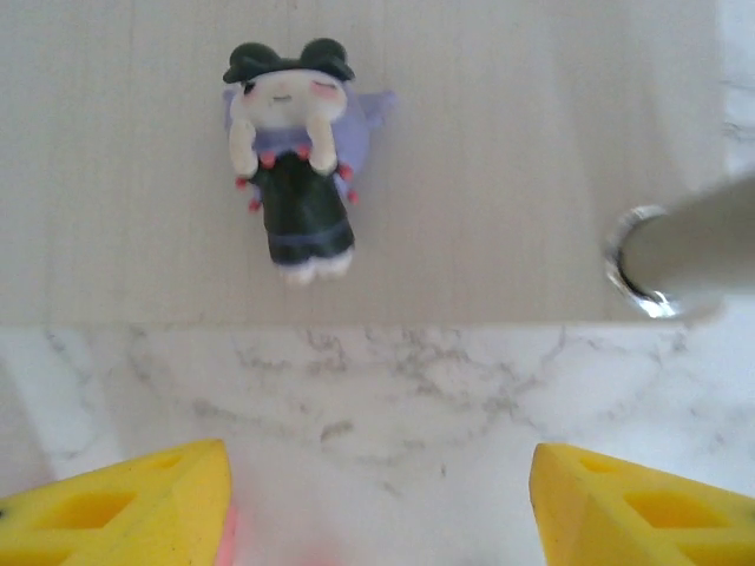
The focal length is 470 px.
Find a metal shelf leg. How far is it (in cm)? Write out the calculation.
Pixel: (678, 242)
Edges: (675, 205), (704, 301)
Size in the image = √((704 − 675)² + (301 − 205)²) = 100 px
Physical size ≈ 2.4 cm
Depth = focal length × physical size ÷ size in the image = 470 × 2.4 ÷ 100 = 11.3 cm
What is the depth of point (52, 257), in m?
0.140
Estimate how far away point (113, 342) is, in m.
0.204
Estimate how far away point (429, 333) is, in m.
0.200
